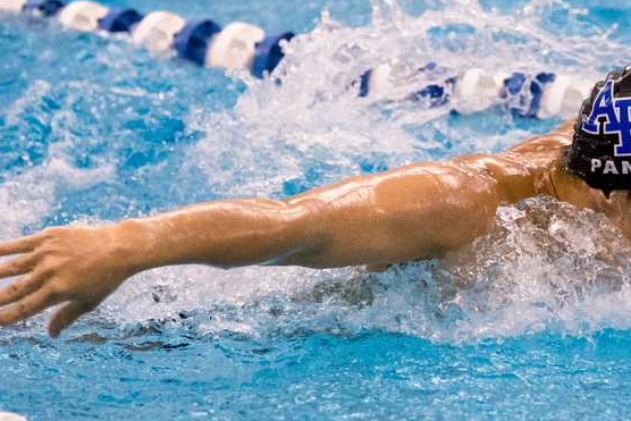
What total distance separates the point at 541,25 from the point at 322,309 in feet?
13.0

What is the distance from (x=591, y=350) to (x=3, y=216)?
1.97m

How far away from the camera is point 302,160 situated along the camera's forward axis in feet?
27.7

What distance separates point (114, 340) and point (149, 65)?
3.48 metres

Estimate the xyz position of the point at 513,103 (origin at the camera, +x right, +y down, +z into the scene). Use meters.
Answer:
(0.65, -0.35, 9.36)

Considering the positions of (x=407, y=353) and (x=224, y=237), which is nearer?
(x=224, y=237)

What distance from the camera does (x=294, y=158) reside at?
8478 millimetres

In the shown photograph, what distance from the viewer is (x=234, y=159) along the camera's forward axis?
335 inches

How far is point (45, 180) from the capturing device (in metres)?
8.25

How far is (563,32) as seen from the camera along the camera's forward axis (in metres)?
10.2

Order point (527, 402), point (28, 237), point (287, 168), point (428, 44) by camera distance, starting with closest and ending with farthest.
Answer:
point (28, 237)
point (527, 402)
point (287, 168)
point (428, 44)

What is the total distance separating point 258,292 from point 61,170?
1.72 meters

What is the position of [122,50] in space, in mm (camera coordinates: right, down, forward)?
(-688, -569, 10120)

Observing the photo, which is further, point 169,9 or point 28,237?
point 169,9

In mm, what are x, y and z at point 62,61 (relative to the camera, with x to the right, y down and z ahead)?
(-881, -519, 9945)

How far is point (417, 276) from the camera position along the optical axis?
21.1 feet

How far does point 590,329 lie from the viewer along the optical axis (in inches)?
261

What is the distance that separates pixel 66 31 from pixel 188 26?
1.91ft

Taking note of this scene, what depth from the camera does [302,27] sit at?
10.7 metres

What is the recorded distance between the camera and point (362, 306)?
6.60 m

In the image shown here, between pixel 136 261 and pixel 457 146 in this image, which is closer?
pixel 136 261

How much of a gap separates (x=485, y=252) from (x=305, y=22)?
462 cm

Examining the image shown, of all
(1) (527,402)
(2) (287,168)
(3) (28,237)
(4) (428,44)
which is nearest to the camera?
(3) (28,237)
